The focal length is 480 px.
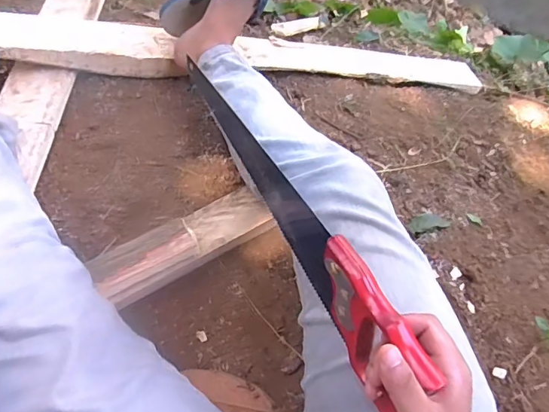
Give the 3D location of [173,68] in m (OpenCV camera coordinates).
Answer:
(-0.178, -0.242, 0.833)

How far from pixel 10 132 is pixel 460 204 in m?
0.678

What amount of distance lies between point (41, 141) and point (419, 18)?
5.473ft

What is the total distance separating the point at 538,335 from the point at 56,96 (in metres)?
0.787

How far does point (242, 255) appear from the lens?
64.7 cm

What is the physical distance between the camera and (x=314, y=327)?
1.564 feet

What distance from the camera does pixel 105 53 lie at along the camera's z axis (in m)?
0.780

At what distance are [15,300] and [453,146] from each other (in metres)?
0.701

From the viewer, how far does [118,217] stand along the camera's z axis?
2.160ft

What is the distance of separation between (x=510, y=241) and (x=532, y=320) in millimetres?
129

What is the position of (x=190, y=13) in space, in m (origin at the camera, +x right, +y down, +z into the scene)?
(-0.143, -0.326, 0.796)

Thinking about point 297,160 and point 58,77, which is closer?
point 297,160

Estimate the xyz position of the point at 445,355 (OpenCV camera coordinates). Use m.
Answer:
(0.124, 0.108, 0.350)

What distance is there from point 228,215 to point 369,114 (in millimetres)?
384

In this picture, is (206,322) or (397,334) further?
(206,322)

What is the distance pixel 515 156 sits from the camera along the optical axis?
2.780 ft

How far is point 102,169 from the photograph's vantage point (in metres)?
0.701

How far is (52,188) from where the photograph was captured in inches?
27.19

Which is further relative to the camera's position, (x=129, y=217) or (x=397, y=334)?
(x=129, y=217)

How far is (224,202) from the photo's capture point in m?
0.643

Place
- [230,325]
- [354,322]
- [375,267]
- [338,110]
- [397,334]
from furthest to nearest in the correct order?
[338,110] > [230,325] > [375,267] > [354,322] > [397,334]

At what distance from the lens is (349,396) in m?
0.429

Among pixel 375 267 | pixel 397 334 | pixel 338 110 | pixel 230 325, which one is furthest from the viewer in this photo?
pixel 338 110
